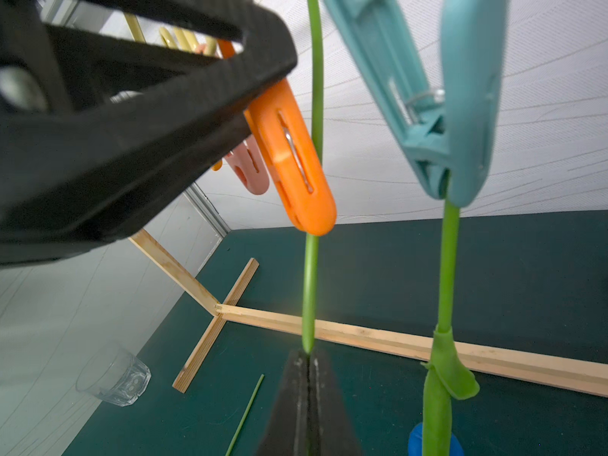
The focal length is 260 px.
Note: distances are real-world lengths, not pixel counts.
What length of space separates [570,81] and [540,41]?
6.1 cm

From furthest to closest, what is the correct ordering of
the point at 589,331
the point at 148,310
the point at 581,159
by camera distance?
the point at 148,310 → the point at 581,159 → the point at 589,331

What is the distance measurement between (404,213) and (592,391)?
1.140 ft

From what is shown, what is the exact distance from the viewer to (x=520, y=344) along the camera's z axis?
30.6cm

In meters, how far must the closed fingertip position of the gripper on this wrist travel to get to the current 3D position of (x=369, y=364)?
0.31

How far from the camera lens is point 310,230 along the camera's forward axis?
0.289 feet

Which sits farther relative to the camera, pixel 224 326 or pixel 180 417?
pixel 224 326

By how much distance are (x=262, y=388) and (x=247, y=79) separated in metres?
0.43

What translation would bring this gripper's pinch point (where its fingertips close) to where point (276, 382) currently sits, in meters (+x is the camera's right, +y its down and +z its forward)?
(-0.047, 0.173, 0.305)

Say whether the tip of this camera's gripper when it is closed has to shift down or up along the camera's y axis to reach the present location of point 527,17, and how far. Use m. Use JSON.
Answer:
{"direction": "up", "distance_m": 0.277}

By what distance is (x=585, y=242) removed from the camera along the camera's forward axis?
0.36 meters

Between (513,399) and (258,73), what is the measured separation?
14.74 inches

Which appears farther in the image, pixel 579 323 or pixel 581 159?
pixel 581 159

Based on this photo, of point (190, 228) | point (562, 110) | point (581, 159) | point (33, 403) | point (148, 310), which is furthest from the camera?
point (190, 228)

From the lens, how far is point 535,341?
11.94 inches

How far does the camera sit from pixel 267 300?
53.7 cm

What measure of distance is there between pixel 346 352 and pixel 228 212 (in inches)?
21.48

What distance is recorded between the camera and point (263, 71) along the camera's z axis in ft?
0.23

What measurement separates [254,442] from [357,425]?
14.4cm

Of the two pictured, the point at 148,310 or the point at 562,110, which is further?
the point at 148,310

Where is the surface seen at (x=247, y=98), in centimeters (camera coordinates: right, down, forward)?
(-1.6, -3.3, 6.9)

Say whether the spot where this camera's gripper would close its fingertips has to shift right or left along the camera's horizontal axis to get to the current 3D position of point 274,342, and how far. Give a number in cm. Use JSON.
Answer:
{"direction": "left", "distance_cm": 5.6}

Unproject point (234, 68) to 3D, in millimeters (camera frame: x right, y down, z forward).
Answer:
(-18, -39, 67)

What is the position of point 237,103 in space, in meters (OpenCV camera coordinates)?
(-0.018, -0.031, 0.068)

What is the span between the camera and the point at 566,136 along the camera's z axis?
1.141ft

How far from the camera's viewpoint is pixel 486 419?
0.897 ft

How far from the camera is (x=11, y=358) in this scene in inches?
18.71
